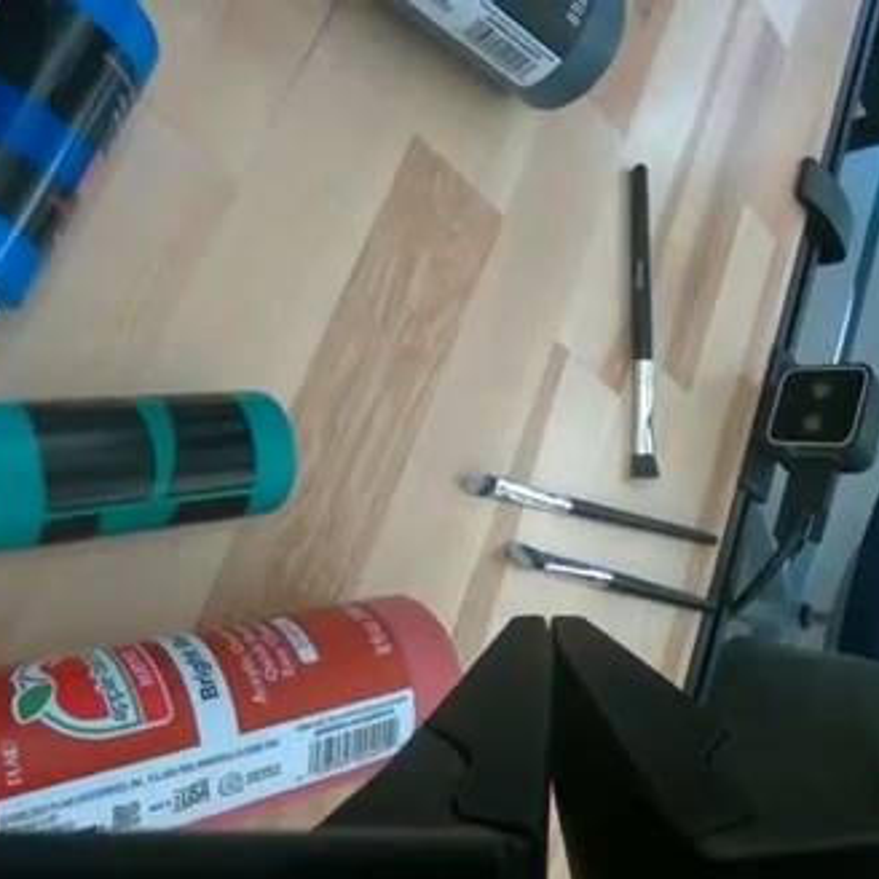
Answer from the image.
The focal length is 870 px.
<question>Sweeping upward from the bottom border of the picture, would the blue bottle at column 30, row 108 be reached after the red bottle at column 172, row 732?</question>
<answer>yes</answer>
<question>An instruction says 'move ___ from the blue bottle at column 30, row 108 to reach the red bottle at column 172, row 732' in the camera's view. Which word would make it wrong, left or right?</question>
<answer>left</answer>
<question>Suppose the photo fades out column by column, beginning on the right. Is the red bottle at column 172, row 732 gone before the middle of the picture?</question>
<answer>no</answer>
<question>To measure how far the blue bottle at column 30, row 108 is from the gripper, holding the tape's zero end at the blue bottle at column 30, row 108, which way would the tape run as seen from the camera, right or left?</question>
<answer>right</answer>
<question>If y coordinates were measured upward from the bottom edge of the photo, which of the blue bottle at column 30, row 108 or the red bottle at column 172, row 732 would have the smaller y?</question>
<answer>the red bottle</answer>
